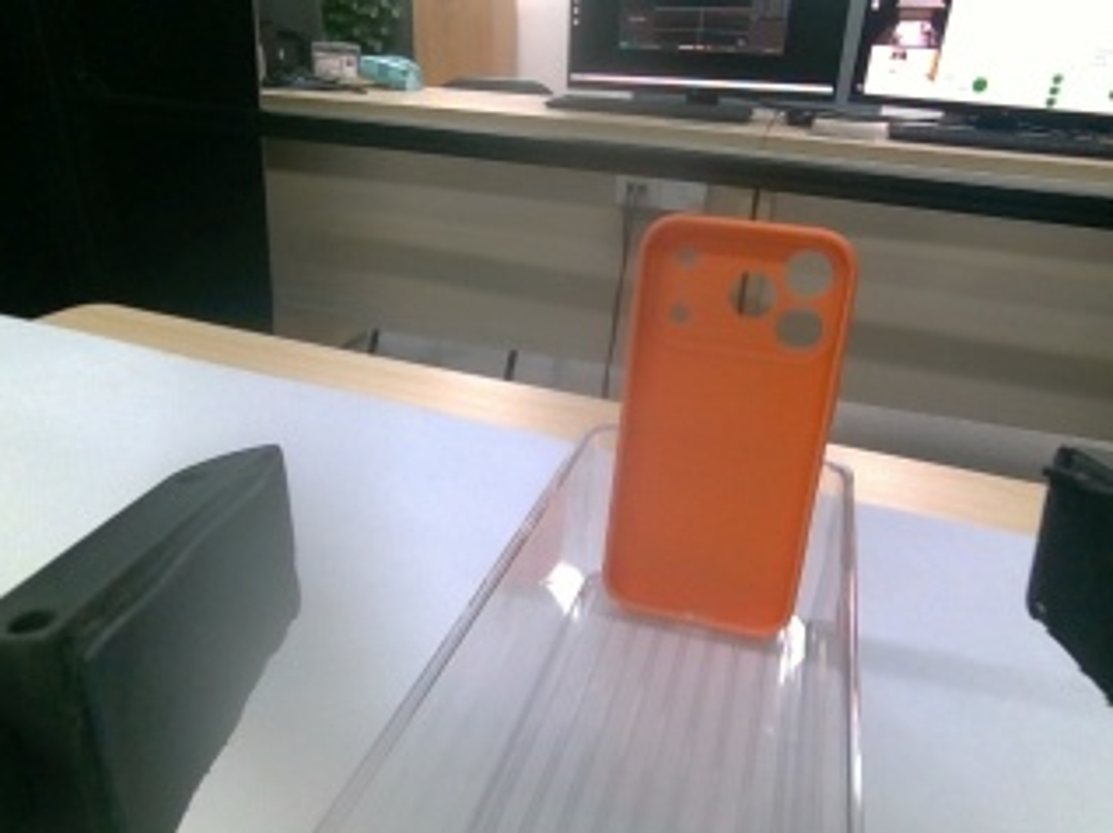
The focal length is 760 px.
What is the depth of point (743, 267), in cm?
26.9
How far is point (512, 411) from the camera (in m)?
0.514
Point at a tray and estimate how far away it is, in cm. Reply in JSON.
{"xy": [596, 722], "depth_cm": 25.7}
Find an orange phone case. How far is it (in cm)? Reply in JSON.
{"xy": [747, 285], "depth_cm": 27.1}
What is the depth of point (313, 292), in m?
1.749
